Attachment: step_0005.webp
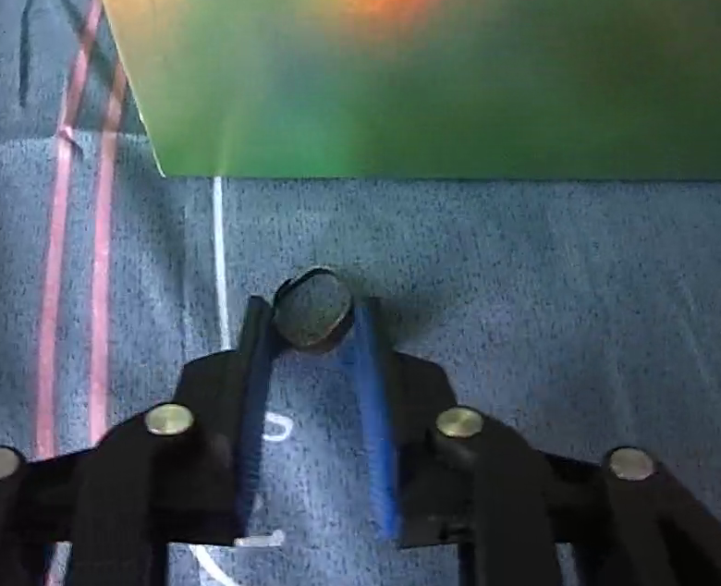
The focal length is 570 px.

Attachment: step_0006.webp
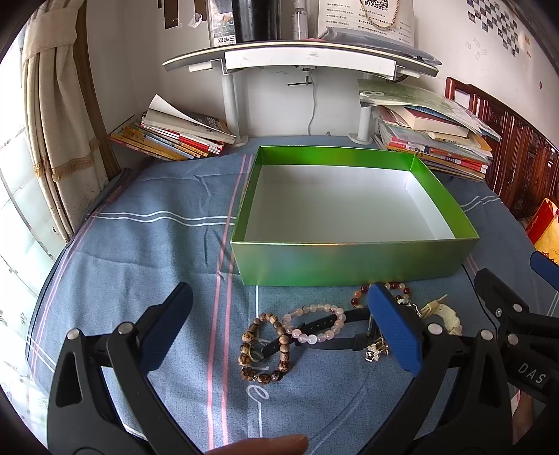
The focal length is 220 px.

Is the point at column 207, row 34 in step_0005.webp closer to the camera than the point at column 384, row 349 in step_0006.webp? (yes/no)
Yes
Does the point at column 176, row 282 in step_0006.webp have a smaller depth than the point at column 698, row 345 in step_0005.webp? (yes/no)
No
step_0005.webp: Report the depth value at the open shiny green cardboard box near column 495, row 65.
Approximately 0.109 m
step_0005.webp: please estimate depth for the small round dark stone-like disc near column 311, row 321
Approximately 0.133 m
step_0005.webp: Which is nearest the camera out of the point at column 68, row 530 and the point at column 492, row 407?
The point at column 68, row 530
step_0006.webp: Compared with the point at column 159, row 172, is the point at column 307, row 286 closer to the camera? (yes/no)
Yes
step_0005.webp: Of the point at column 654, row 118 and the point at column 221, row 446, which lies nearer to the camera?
The point at column 221, row 446
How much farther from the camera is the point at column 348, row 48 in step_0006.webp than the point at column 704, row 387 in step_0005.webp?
0.077 m
